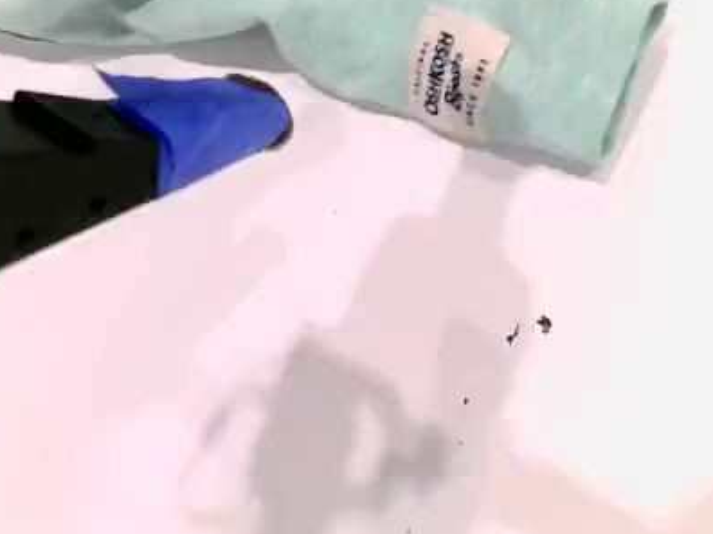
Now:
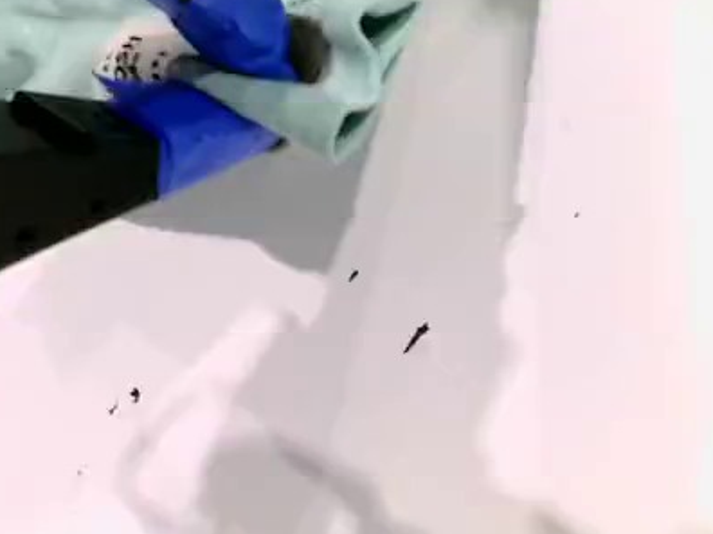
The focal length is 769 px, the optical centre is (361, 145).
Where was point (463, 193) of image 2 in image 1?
out of view
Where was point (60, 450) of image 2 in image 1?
[408, 383]
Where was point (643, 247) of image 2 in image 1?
out of view
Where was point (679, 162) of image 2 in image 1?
out of view
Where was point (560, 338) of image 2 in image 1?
out of view
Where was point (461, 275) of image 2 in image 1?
out of view
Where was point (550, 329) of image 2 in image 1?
out of view
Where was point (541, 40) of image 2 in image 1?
out of view
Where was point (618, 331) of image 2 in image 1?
out of view
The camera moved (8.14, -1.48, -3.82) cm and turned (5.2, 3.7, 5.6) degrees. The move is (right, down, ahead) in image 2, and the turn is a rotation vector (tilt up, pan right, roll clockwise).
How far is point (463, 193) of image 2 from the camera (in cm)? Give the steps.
Match in image 1: out of view, so can't triangulate
Estimated depth ~ 14.9 cm
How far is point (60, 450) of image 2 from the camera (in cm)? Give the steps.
Match in image 1: (408, 383)
Lens distortion: too large to triangulate
Estimated depth ~ 19.9 cm
